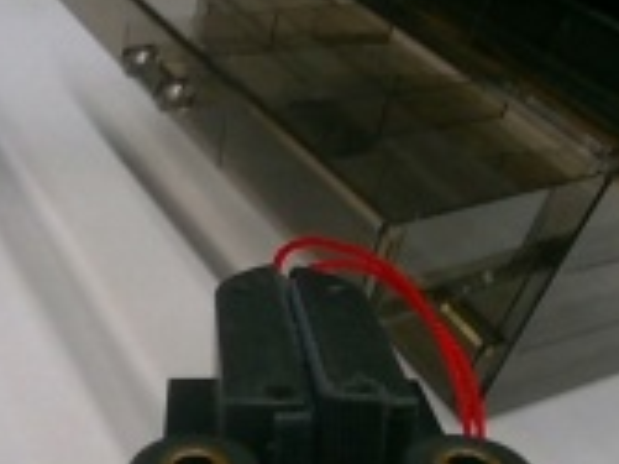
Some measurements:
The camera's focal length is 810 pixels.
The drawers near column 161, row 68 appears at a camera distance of 0.26 m.
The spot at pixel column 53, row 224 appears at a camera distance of 0.32 m.
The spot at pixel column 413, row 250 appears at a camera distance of 0.21 m.
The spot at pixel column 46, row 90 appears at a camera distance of 0.41 m.
